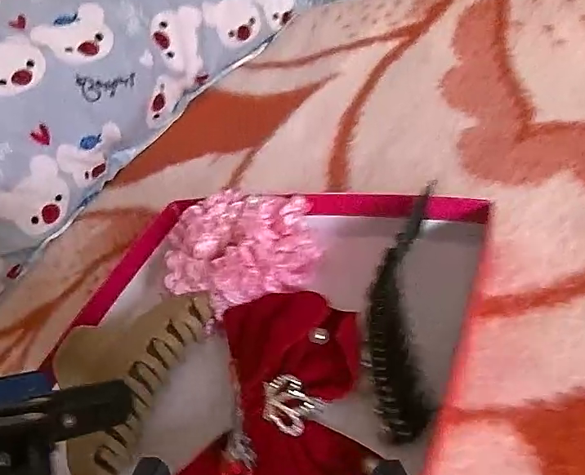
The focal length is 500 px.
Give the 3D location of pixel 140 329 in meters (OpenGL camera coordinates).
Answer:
(-0.077, -0.045, -0.245)

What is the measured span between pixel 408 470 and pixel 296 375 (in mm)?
64

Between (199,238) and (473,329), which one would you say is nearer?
(473,329)

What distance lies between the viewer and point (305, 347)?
217 millimetres

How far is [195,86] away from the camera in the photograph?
1.690ft

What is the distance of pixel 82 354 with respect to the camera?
0.233 meters

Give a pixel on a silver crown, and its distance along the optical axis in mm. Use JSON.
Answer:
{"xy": [288, 404], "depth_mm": 197}

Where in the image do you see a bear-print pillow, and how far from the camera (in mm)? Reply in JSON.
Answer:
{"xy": [42, 82], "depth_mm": 394}

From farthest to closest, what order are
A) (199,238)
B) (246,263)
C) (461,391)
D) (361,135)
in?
(361,135)
(199,238)
(246,263)
(461,391)

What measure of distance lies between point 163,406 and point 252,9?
0.445 metres

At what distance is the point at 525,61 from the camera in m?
0.346

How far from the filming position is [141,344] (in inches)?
9.26

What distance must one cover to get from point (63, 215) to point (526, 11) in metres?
0.441

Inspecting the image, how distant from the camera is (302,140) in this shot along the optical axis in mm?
392

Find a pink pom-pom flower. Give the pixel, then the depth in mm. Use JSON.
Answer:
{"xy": [238, 249], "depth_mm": 256}

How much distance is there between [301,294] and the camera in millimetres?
238

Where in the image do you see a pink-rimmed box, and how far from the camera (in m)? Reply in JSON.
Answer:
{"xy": [124, 290], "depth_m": 0.302}

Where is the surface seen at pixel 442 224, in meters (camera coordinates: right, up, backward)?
(0.079, 0.009, -0.261)

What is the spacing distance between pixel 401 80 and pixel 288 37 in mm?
193

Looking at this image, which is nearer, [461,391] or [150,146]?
[461,391]

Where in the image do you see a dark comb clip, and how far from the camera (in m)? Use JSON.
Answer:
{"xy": [390, 352], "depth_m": 0.195}

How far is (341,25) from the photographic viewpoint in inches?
18.95
